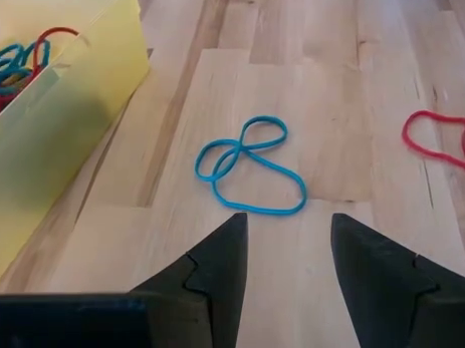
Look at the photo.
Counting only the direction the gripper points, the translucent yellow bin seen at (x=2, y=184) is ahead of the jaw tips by 0.054 metres.
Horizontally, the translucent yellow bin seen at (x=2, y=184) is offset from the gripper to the left.
